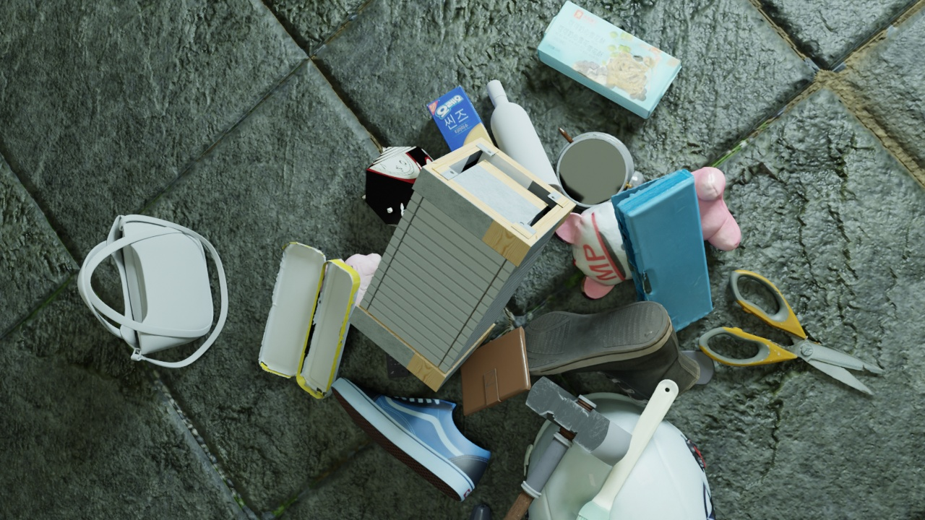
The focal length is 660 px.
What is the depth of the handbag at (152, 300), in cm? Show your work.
Opposite edges: (152, 217), (152, 363)
True span ≈ 20.1 cm
Apparent span = 363 - 217 = 146 px
Distance from the camera = focal length * true span / apparent span = 660 * 20.1 / 146 = 90.9 cm
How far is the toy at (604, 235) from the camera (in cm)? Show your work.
Opposite edges: (558, 237), (725, 176)
True span ≈ 22.4 cm
Apparent span = sqrt((725 - 558)^2 + (237 - 176)^2) = 178 px
Distance from the camera = focal length * true span / apparent span = 660 * 22.4 / 178 = 83.1 cm
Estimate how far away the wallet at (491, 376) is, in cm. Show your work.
Opposite edges: (521, 327), (464, 415)
True span ≈ 13.7 cm
Apparent span = sqrt((521 - 464)^2 + (415 - 327)^2) = 105 px
Distance from the camera = focal length * true span / apparent span = 660 * 13.7 / 105 = 86.1 cm
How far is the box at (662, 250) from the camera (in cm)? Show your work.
Opposite edges: (651, 180), (690, 324)
True span ≈ 17.8 cm
Apparent span = sqrt((690 - 651)^2 + (324 - 180)^2) = 149 px
Distance from the camera = focal length * true span / apparent span = 660 * 17.8 / 149 = 78.8 cm
